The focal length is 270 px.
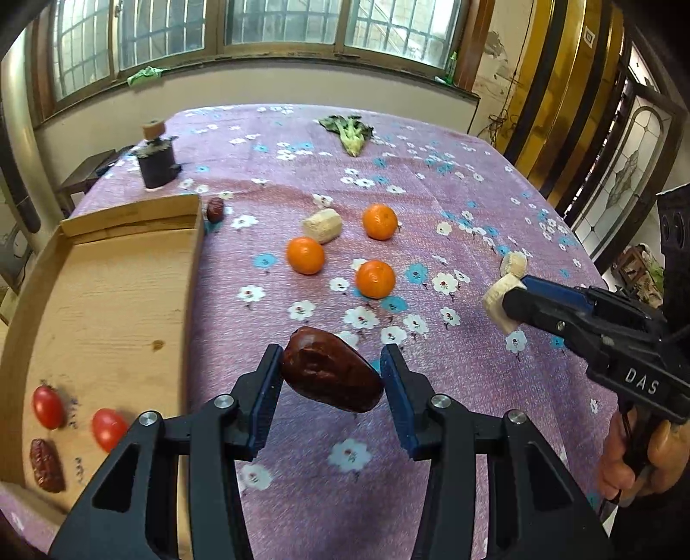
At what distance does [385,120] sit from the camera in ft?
1.864

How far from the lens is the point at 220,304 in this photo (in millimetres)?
201

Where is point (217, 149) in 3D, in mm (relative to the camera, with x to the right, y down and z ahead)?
(-193, -223, 378)

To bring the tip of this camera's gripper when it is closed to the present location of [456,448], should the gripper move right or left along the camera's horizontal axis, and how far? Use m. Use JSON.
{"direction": "right", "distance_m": 0.034}

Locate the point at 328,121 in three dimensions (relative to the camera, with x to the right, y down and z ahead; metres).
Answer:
(-0.006, -0.329, 0.472)

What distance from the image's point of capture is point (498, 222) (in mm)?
342

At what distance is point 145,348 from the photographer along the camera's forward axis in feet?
0.533

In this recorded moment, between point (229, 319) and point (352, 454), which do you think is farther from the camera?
point (229, 319)

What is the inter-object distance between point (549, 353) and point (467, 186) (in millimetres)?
313

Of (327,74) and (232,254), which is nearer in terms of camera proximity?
(232,254)

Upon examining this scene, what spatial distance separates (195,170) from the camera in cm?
32.8

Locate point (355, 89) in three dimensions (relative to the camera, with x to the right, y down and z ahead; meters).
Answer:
(0.112, -0.936, 1.038)

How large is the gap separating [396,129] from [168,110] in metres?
1.194

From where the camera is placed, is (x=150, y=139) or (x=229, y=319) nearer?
(x=229, y=319)

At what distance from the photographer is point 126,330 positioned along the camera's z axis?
0.545 ft

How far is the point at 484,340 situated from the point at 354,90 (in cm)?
128.9

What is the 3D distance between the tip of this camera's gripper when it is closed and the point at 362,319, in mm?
83

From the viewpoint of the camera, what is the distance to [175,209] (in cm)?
22.9

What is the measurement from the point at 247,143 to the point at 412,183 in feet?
0.927

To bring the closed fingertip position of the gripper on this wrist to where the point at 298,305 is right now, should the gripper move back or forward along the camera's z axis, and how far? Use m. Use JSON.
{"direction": "forward", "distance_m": 0.080}

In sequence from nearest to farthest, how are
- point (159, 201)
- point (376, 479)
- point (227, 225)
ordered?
point (376, 479), point (159, 201), point (227, 225)

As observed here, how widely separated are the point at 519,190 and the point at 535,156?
37.76 inches

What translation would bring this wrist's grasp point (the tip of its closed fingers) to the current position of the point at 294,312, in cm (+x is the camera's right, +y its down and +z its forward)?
(-2.9, -1.1, 7.6)

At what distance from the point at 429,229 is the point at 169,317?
285mm

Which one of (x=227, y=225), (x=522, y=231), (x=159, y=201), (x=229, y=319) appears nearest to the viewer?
(x=229, y=319)

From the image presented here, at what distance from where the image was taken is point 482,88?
0.978m

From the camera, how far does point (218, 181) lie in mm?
300
